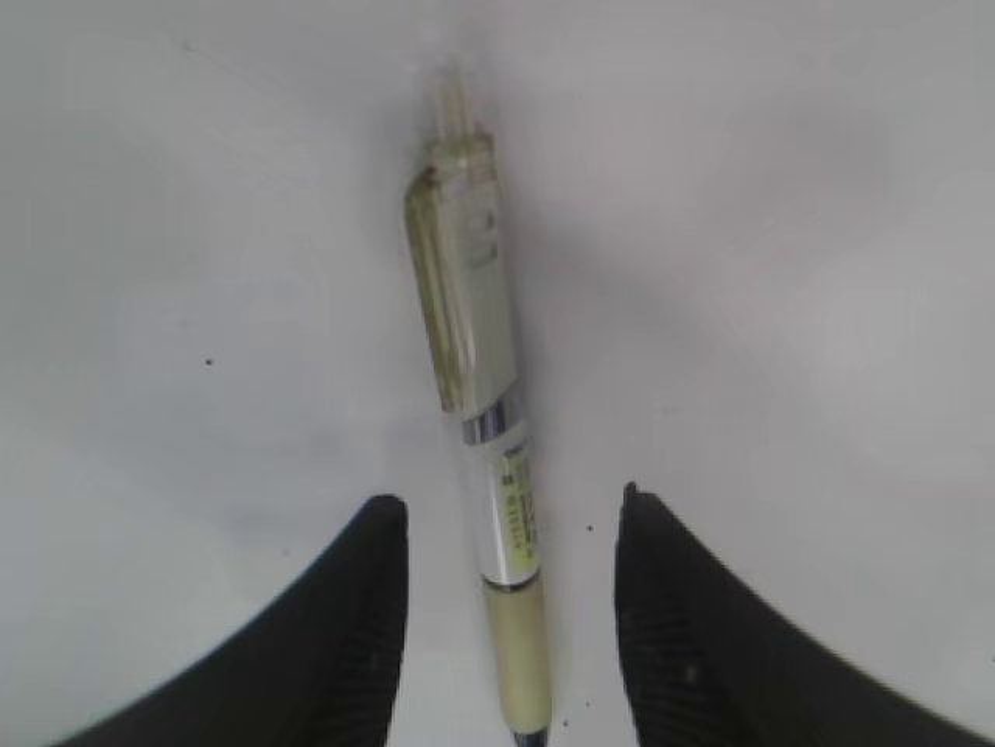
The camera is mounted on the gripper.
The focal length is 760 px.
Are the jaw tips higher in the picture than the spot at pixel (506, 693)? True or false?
True.
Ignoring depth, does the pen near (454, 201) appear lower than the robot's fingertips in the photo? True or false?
False.
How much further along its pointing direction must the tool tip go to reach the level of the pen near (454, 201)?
Around 2 centimeters forward.
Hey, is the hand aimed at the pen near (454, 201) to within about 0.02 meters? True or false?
False
